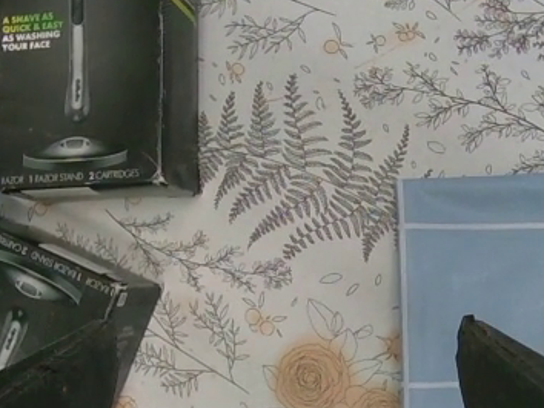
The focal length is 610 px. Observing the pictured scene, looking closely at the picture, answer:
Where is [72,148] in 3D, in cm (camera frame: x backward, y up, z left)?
(-31.9, 2.9, 10.3)

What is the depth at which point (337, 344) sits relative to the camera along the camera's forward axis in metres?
0.328

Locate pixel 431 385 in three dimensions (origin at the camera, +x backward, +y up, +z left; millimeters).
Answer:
(-300, -93, -82)

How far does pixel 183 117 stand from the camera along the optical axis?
336 mm

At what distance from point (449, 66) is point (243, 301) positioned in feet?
0.569

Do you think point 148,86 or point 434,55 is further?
point 434,55

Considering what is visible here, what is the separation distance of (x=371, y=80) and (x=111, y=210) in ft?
0.562

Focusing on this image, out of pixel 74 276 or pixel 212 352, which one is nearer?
pixel 74 276

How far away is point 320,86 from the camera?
350mm

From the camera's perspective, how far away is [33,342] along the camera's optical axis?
31.1 cm

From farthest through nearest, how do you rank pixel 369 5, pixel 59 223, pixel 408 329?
1. pixel 59 223
2. pixel 369 5
3. pixel 408 329

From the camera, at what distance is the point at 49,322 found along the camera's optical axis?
0.310 metres

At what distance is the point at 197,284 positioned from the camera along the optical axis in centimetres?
35.1

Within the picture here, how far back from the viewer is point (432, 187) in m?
0.319

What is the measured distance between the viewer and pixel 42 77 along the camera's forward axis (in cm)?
32.9

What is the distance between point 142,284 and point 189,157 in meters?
0.076

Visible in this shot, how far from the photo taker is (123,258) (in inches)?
14.32

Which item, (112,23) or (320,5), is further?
(320,5)

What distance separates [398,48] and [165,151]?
0.466ft

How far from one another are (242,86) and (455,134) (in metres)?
0.125

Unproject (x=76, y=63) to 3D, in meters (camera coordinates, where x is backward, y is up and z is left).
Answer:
(-0.326, 0.073, 0.102)

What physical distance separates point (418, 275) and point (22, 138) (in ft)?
0.725

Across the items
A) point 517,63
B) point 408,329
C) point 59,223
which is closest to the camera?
point 408,329
